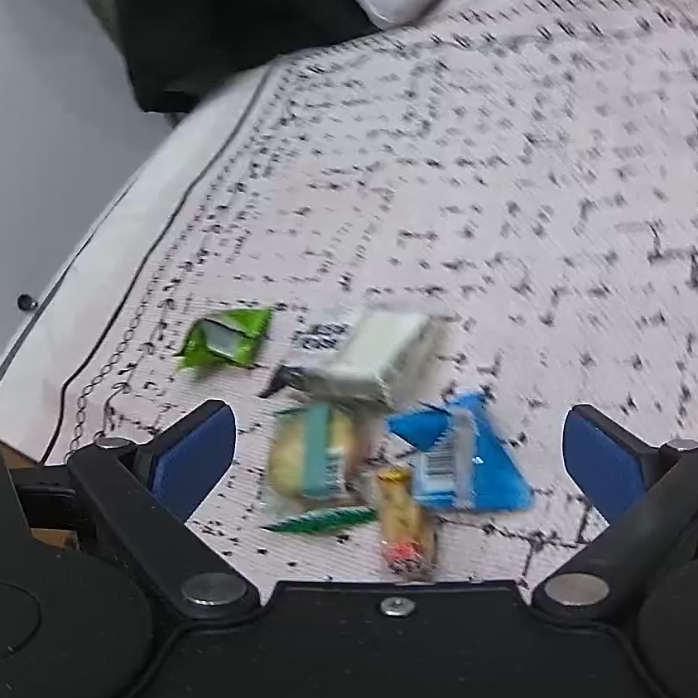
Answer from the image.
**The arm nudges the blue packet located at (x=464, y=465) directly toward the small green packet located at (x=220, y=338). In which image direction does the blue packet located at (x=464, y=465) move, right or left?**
left

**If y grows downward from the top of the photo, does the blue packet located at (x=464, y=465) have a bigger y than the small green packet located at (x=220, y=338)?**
yes

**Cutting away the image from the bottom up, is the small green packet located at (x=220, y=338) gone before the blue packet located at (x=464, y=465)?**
no

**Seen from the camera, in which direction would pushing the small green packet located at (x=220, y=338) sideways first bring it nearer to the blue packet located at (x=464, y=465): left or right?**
right

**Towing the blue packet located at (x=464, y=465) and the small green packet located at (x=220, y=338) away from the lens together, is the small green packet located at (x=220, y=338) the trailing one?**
no

